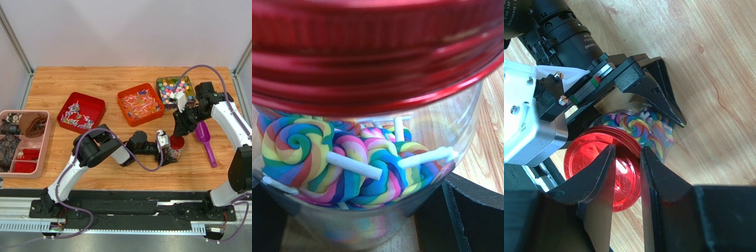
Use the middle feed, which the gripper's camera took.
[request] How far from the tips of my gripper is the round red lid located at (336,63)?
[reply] The round red lid located at (336,63) is located 105 mm from the end effector's fingertips.
